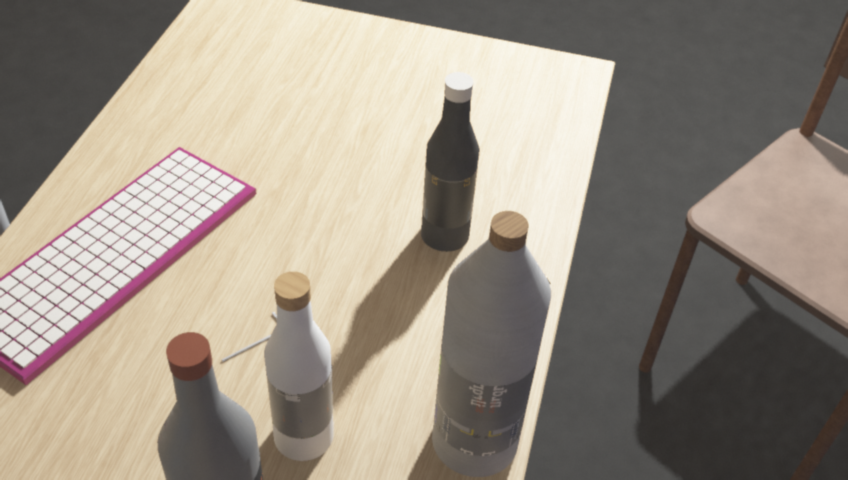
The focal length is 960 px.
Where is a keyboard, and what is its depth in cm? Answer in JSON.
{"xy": [110, 258], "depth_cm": 109.8}
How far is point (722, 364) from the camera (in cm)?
212.1
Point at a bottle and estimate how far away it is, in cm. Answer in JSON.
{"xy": [298, 373], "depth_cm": 84.7}
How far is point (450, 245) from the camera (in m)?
1.146
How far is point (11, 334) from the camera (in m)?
1.017
